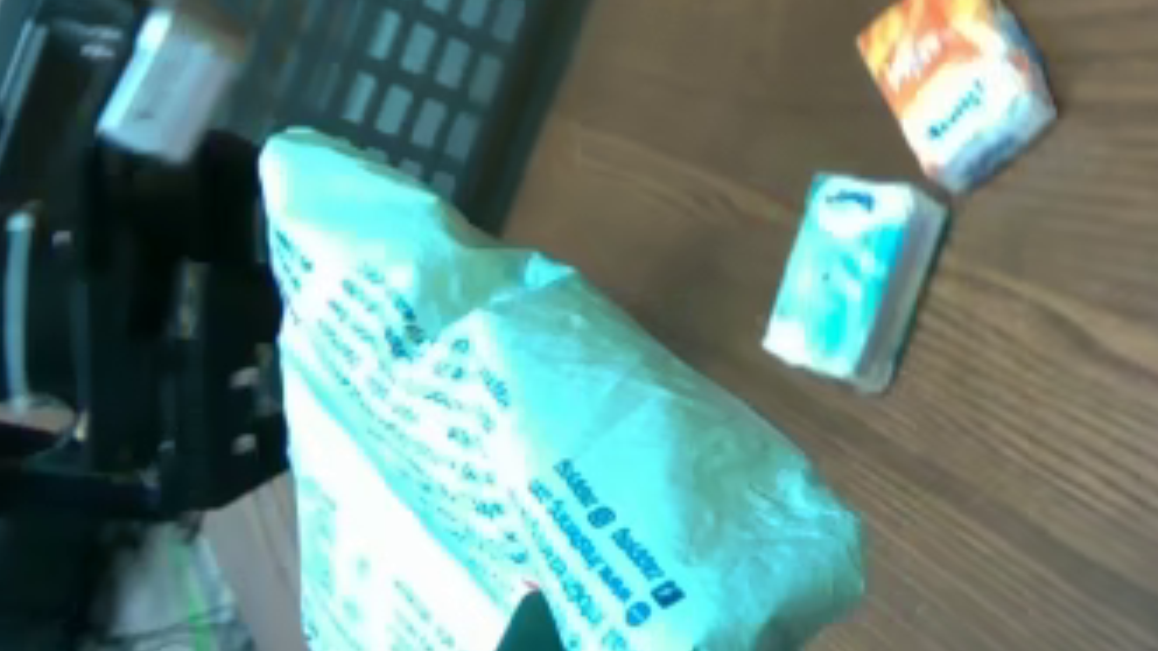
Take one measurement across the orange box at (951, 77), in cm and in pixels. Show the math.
Physical size ≈ 5.4 cm
Edge pixels: (896, 115), (1024, 29)
Apparent size = √((1024 − 896)² + (115 − 29)²) = 154 px
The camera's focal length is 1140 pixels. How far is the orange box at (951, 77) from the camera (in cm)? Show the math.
Depth = focal length × physical size ÷ apparent size = 1140 × 5.4 ÷ 154 = 40.0 cm
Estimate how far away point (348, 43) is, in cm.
59.0
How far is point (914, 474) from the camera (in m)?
0.407
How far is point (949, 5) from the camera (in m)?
0.424
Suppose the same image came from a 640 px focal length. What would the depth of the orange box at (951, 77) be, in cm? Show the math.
Depth = focal length × physical size ÷ apparent size = 640 × 5.4 ÷ 154 = 22.4 cm
